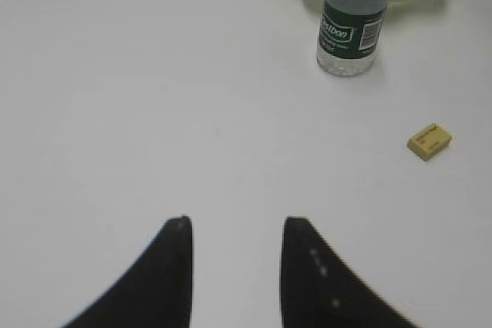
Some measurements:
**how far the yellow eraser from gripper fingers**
358 mm.

